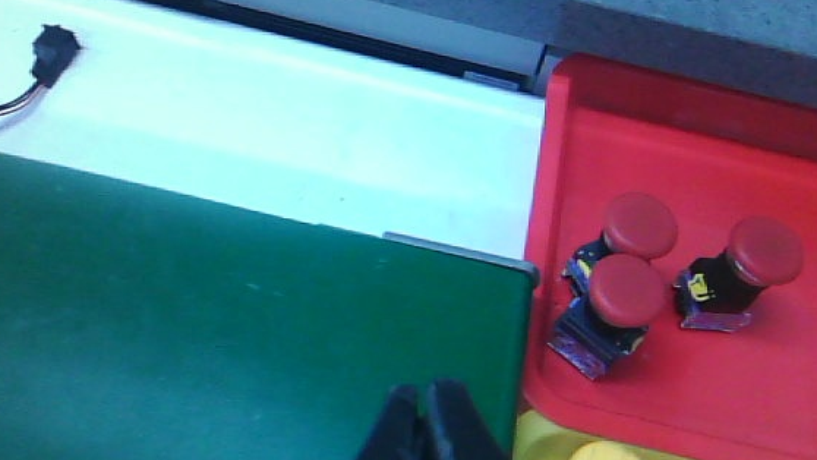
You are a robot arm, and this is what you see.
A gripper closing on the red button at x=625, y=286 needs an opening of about 3.6 cm.
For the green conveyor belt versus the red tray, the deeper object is the red tray.
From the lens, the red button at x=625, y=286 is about 34.3 cm away.
